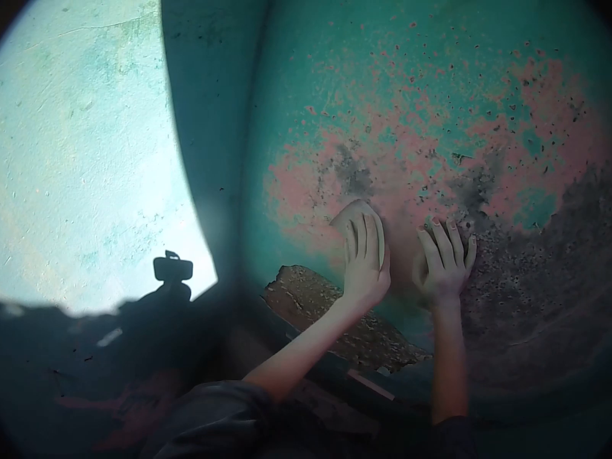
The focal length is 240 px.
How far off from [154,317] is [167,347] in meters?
0.216

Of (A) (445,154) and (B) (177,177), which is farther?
(B) (177,177)

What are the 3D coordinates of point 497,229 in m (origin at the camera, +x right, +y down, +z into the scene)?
(0.281, -0.003, 0.261)

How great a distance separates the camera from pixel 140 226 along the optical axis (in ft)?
0.982

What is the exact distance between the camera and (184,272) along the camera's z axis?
51.9 cm

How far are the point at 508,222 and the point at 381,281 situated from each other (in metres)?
0.231

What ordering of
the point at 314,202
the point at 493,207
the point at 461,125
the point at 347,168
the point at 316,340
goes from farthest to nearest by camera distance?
the point at 314,202, the point at 347,168, the point at 316,340, the point at 493,207, the point at 461,125

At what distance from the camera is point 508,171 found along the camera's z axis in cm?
21.0

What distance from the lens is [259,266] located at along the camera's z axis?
78.8 centimetres

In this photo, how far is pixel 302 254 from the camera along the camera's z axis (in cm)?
58.6

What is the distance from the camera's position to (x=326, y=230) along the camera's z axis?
19.25 inches

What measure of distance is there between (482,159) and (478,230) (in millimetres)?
113

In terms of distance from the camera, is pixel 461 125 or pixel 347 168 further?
pixel 347 168

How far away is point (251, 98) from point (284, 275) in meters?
0.519

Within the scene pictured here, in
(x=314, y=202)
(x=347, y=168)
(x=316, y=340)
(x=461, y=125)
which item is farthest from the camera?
(x=314, y=202)

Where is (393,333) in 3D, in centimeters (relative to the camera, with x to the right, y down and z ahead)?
(24.4, 28.8, 57.7)

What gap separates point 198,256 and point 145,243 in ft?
0.768

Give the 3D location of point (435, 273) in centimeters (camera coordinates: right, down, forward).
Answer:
(19.8, 6.7, 31.9)

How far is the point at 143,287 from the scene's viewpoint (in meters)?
0.371

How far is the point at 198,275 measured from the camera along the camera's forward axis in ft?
1.961

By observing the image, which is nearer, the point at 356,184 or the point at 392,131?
the point at 392,131

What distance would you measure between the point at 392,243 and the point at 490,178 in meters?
0.214

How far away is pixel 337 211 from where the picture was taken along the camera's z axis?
436 millimetres
